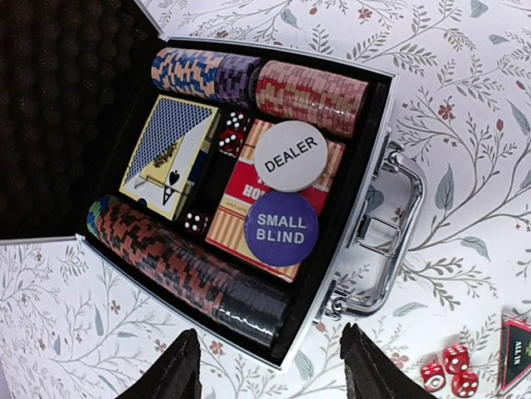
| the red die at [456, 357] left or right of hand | right |
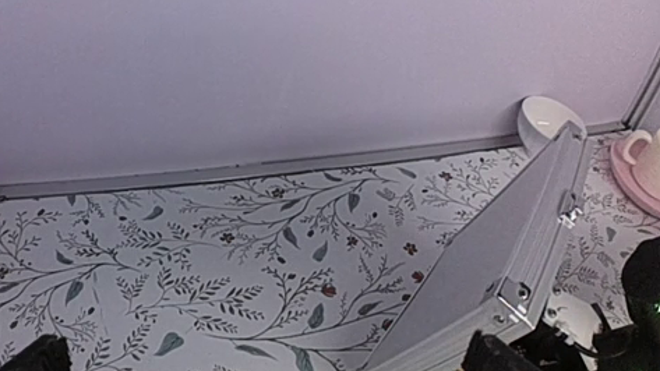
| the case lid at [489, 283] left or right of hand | right |
